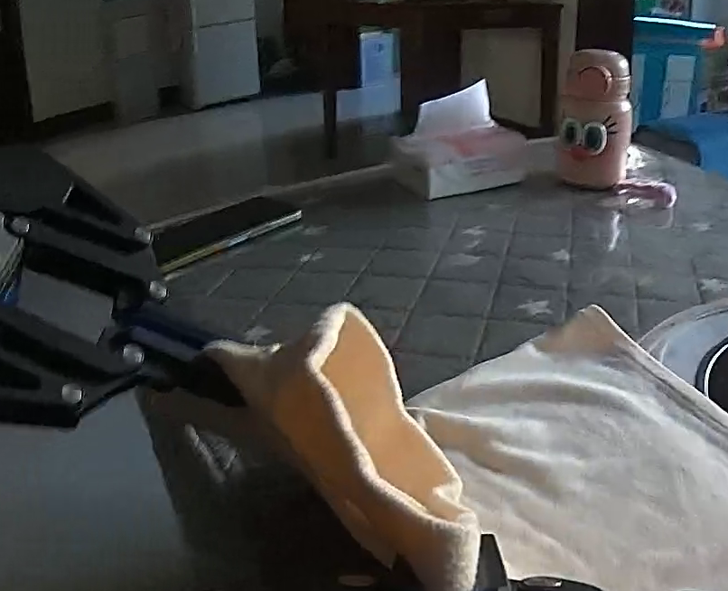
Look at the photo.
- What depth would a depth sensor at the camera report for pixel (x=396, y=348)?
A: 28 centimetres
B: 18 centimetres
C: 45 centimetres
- C
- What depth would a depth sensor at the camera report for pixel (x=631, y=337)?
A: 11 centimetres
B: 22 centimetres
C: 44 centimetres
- C
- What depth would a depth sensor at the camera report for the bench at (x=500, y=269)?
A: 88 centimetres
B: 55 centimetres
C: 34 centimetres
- B
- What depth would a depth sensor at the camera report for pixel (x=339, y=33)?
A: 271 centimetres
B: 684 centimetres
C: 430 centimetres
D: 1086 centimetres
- C
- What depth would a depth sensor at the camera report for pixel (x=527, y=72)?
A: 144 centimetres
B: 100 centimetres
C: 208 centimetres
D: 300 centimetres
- D
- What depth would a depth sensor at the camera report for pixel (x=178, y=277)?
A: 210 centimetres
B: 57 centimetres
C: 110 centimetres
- B
